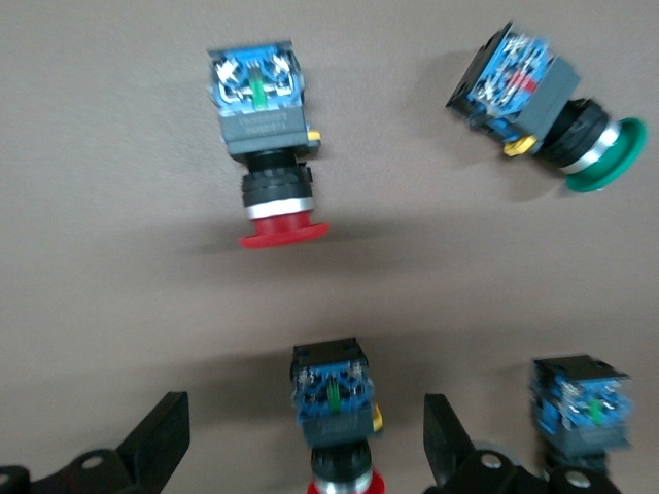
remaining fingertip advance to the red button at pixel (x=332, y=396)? about 1.1 centimeters
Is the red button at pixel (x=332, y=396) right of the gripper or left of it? right
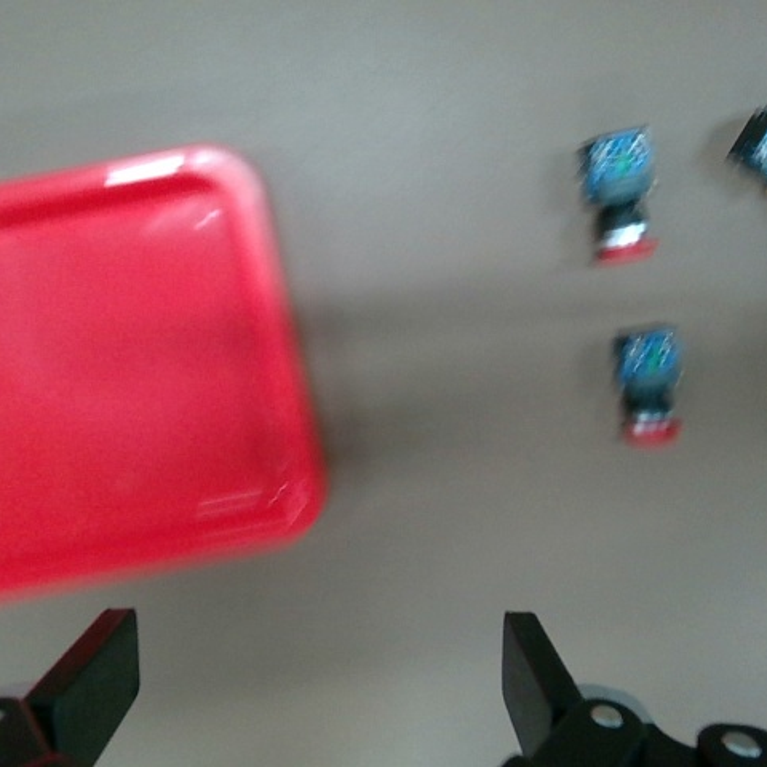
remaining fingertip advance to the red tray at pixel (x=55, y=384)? about 25.9 centimeters
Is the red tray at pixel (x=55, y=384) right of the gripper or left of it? left
